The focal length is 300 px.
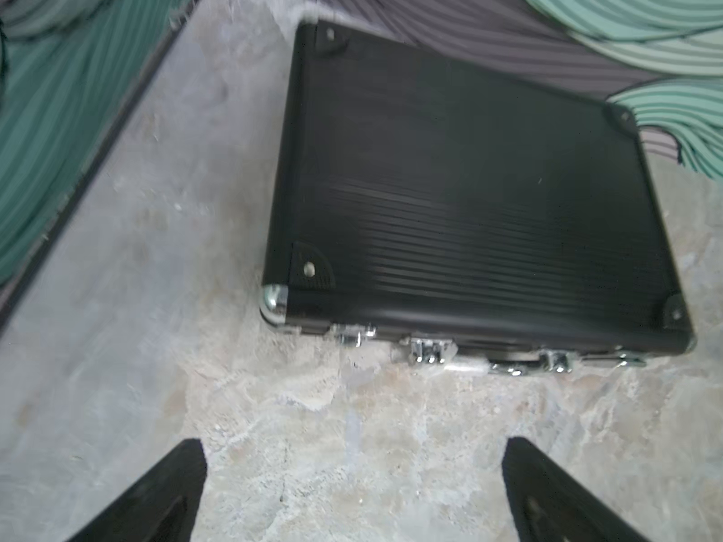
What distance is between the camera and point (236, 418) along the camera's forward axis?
0.19 metres

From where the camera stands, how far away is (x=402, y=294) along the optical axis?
0.17 meters

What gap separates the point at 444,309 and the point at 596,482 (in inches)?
7.58

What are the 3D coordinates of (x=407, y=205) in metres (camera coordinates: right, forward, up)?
(0.029, 0.192, 0.038)

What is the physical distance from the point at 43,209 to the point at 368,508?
1.002 feet

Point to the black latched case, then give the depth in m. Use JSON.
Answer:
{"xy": [464, 201], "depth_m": 0.205}

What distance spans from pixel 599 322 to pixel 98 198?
13.63 inches

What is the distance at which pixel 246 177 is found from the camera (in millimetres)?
237

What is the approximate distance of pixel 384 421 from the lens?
0.691ft

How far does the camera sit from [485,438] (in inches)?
8.83

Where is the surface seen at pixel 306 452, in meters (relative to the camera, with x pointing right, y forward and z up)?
(-0.036, 0.194, -0.110)

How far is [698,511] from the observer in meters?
0.25

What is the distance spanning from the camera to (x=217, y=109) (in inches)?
9.78

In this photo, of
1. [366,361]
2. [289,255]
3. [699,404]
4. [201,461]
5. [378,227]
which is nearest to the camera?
[201,461]

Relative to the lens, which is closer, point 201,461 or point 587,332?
point 201,461

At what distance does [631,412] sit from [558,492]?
0.27m

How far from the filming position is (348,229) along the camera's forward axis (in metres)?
0.18

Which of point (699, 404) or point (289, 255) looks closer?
point (289, 255)
